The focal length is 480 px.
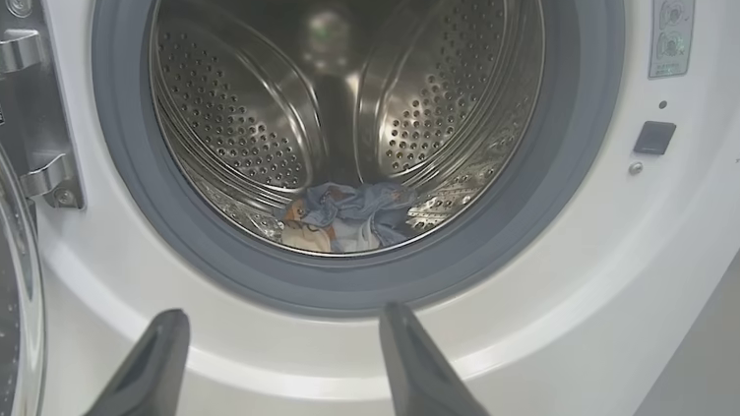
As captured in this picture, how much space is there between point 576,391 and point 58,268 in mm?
436

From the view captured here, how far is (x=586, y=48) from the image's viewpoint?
1.027 ft

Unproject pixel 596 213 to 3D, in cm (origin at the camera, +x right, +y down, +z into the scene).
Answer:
(16.1, 0.5, 37.6)

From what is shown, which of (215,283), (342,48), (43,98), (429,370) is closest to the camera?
(429,370)

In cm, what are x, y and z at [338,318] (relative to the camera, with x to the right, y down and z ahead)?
(-2.7, 9.1, 39.7)

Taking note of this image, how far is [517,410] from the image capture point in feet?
1.458

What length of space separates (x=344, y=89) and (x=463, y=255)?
12.93 inches

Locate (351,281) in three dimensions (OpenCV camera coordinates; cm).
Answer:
(-1.6, 6.1, 40.1)

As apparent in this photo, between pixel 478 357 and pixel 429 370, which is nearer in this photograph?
pixel 429 370

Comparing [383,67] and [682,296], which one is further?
[383,67]

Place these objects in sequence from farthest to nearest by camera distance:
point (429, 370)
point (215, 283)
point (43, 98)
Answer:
point (215, 283) > point (43, 98) > point (429, 370)

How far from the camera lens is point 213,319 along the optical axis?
379 mm

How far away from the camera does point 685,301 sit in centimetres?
40.6

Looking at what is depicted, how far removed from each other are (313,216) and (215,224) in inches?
6.65

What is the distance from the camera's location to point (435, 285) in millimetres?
390

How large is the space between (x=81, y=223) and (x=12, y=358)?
0.580 feet

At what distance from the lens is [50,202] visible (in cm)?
31.0

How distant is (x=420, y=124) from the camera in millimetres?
683

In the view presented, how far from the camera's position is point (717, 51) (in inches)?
12.72

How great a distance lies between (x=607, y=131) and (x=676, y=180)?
6.3cm

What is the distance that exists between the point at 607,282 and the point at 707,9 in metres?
0.192

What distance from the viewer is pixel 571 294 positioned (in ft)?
1.323
